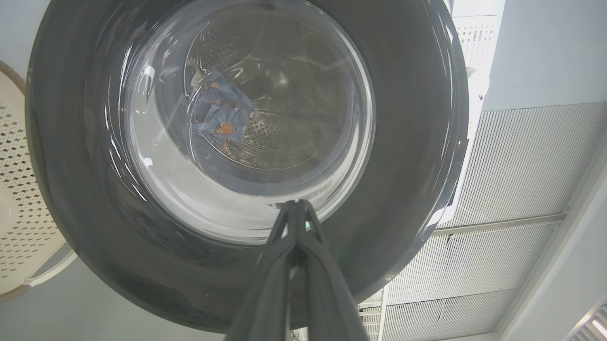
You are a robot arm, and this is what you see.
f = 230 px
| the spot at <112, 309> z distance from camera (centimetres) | 53 |
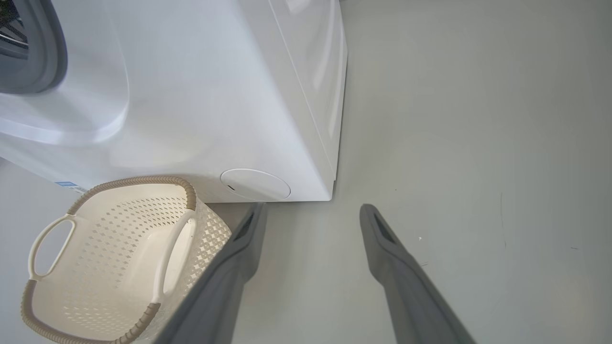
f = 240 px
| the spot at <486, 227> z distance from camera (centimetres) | 30 |
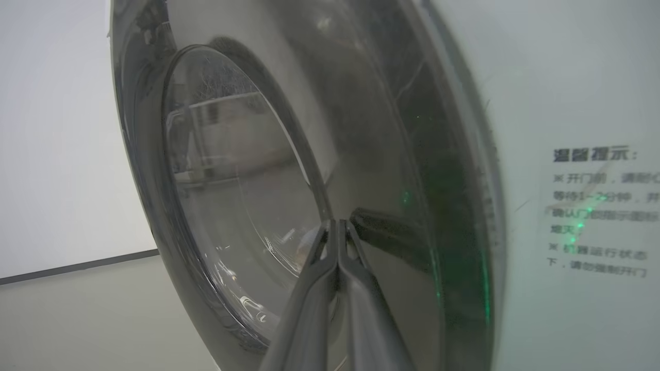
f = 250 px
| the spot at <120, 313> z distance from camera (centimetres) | 86 |
